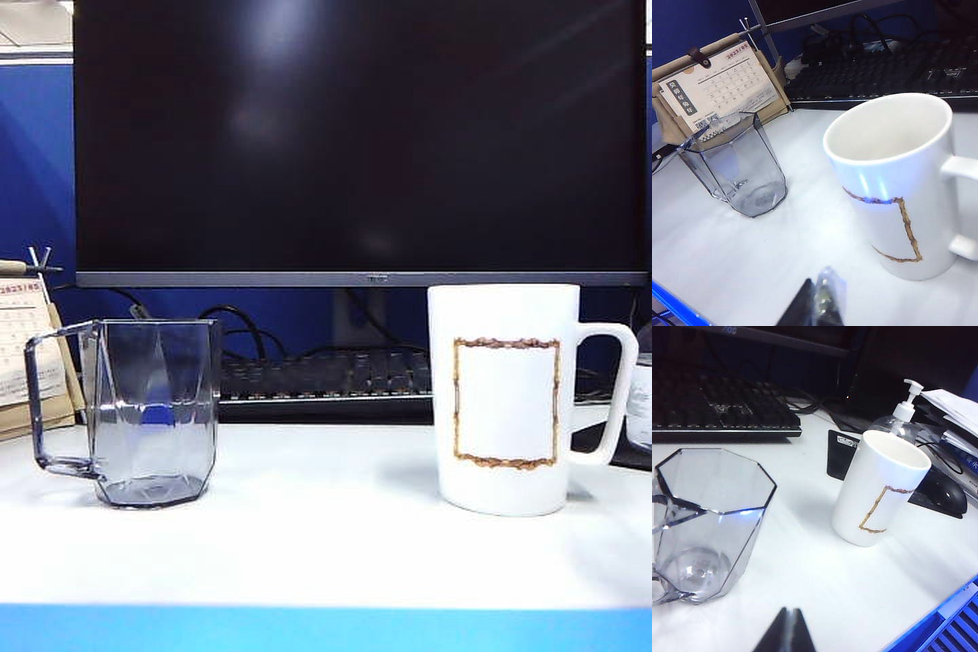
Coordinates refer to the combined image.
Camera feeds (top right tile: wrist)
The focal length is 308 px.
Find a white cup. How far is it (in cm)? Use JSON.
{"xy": [894, 183], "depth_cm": 17.3}
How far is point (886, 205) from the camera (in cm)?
18.7
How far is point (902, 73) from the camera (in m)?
0.457
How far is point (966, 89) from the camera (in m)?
0.378
